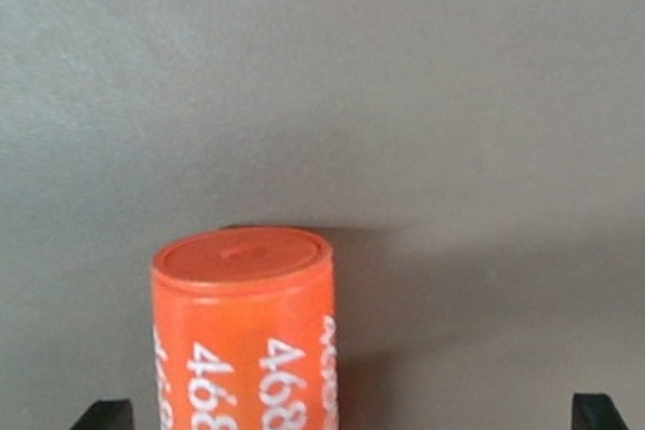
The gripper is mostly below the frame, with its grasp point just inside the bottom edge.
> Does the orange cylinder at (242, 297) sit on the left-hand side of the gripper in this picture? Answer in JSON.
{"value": true}
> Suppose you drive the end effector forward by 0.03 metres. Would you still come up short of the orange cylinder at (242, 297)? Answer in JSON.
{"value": false}
